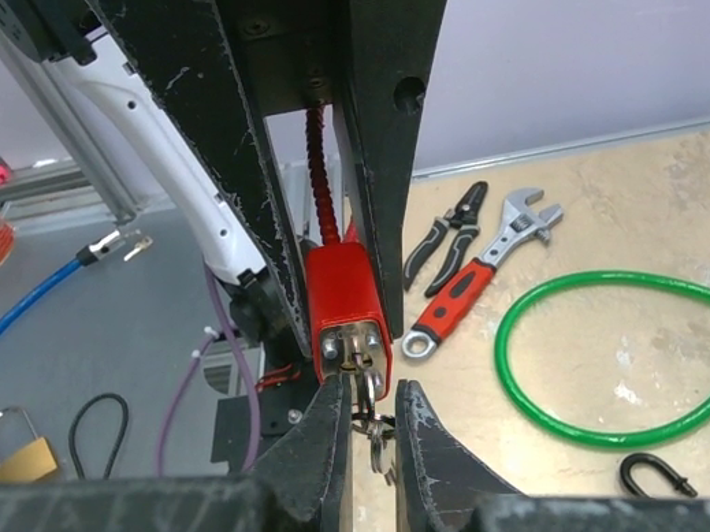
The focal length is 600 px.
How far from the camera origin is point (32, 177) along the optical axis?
1.029 meters

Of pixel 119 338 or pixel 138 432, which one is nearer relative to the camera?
pixel 138 432

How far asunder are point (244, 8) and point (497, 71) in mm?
632

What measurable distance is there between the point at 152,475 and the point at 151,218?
37.0cm

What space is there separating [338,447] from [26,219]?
899 millimetres

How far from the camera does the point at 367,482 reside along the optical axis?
0.080 metres

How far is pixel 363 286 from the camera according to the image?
0.149 meters

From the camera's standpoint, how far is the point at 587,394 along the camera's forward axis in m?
0.507

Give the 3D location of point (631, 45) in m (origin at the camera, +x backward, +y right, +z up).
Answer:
(-0.687, 0.324, 0.258)

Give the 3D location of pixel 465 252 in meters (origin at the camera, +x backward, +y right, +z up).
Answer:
(-0.645, 0.121, 0.014)

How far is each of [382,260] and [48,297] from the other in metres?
0.692

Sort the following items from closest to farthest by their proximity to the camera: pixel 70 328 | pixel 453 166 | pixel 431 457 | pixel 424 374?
1. pixel 431 457
2. pixel 424 374
3. pixel 70 328
4. pixel 453 166

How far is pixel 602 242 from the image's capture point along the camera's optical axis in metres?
0.613

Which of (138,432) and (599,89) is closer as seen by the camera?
(138,432)

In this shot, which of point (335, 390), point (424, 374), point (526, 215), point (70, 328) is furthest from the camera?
point (70, 328)

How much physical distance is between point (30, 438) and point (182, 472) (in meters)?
0.180

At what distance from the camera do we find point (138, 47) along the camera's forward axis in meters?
0.115

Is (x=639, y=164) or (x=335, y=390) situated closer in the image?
(x=335, y=390)

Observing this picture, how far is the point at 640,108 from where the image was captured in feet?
2.455

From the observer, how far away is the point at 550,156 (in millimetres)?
718

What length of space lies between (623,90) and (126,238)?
65.2 cm

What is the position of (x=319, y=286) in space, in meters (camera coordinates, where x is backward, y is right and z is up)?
(-0.151, -0.009, -0.005)

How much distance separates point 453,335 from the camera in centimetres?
57.9
